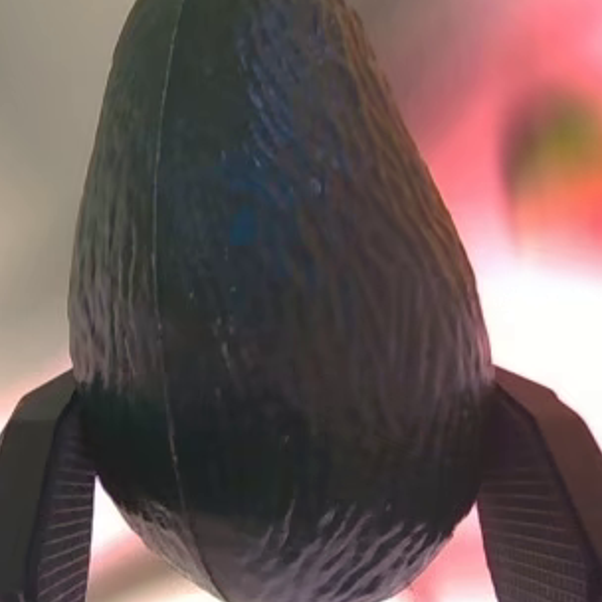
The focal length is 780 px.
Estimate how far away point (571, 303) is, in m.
0.247
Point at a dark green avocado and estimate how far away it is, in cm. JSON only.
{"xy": [280, 345], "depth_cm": 9.6}
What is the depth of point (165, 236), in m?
0.098
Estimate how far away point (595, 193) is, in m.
0.235
